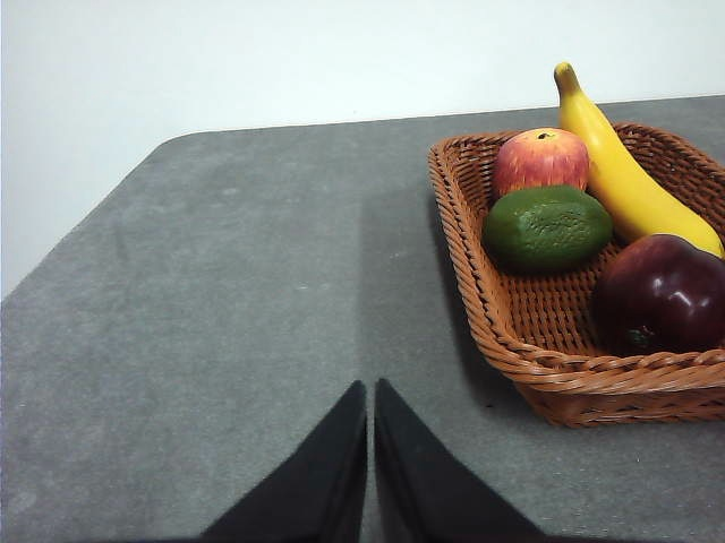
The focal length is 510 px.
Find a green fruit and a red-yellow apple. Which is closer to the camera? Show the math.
Green fruit: at (547, 229), depth ~ 31.6 cm
Red-yellow apple: at (540, 161), depth ~ 36.3 cm
Depths: 31.6 < 36.3
Closer: green fruit
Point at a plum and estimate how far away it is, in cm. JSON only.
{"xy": [662, 295], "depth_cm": 24.3}
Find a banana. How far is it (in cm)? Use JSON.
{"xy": [623, 170], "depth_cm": 37.1}
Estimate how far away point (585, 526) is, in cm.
21.3
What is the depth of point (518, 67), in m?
0.678
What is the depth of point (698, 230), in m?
0.308
